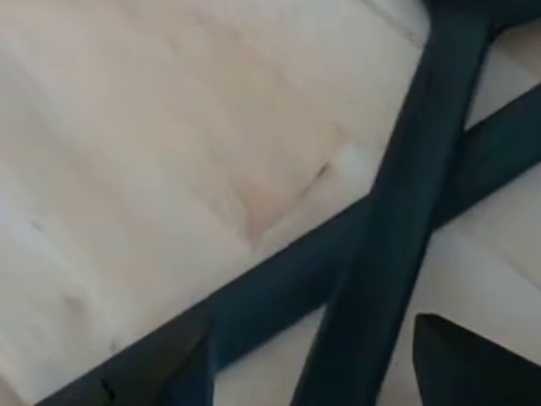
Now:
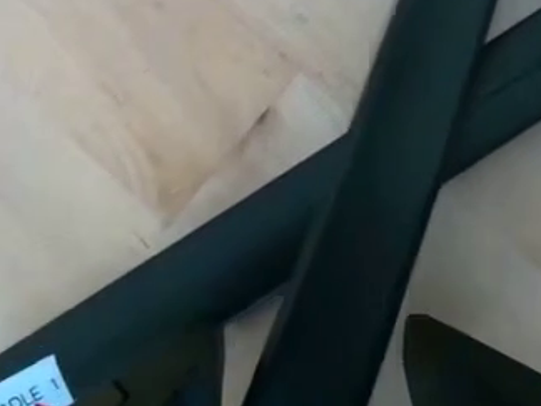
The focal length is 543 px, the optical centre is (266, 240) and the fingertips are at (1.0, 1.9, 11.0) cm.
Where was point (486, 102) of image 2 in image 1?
[478, 163]
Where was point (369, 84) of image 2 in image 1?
[385, 158]
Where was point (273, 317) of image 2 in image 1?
[317, 326]
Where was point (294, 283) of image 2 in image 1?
[331, 301]
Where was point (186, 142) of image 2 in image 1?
[267, 190]
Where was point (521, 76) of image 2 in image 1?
[495, 150]
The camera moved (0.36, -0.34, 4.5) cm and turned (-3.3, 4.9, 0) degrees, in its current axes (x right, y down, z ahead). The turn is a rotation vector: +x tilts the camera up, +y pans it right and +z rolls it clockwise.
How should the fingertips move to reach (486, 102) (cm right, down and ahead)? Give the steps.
In image 1: (478, 163)
Lens distortion: small
With the camera's turn undone = (478, 163) rotated by (3.3, -4.9, 0) degrees = (428, 134)
Parallax in x = 428 - 486 = -58 px
Pixels from centre = 428 - 266 = 162 px
Depth = (focal length * move right - pixels from centre * move ahead) / parallax = (543 * 0.36 - 162 * 4.5) / (-58) = (195.48 - 729) / (-58) = -533.52 / (-58) = 9.2 cm
Right of the camera = (x - centre x) * depth / focal length = (486 - 266) * 9.2 / 543 = 3.7 cm
Down from the camera = (y - centre y) * depth / focal length = (102 - 240) * 9.2 / 543 = -2.3 cm
Offset = (right, down, depth) - fingertips = (3.7, -2.3, 9.2) - (1.0, 1.9, 11.0) = (2.7, -4.2, -1.8) cm
Between the fingers? no
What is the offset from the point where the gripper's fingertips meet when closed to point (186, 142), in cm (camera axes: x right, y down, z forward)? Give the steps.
In image 1: (267, 190)
Lens distortion: small
With the camera's turn undone = (267, 190) rotated by (3.3, -4.9, 0) degrees = (220, 158)
Parallax in x = 220 - 186 = 34 px
Pixels from centre = 220 - 266 = -46 px
Depth = (focal length * move right - pixels from centre * move ahead) / parallax = (543 * 0.36 - (-46) * 4.5) / 34 = (195.48 - (-207)) / 34 = 402.48 / 34 = 11.8 cm
Right of the camera = (x - centre x) * depth / focal length = (186 - 266) * 11.8 / 543 = -1.7 cm
Down from the camera = (y - centre y) * depth / focal length = (142 - 240) * 11.8 / 543 = -2.1 cm
Offset = (right, down, depth) - fingertips = (-1.7, -2.1, 11.8) - (1.0, 1.9, 11.0) = (-2.7, -4.0, 0.8) cm
Between the fingers? no
